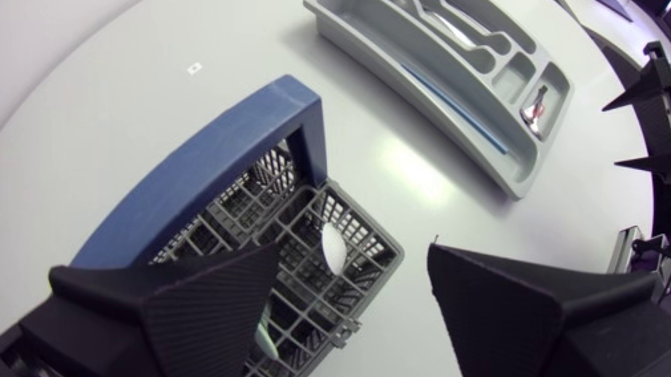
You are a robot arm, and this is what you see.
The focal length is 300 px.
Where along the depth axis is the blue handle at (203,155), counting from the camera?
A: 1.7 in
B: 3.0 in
B: 3.0 in
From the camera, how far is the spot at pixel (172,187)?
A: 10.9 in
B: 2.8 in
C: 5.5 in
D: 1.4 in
B: 2.8 in
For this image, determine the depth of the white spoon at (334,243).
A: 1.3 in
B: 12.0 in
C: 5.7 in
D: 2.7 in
C: 5.7 in
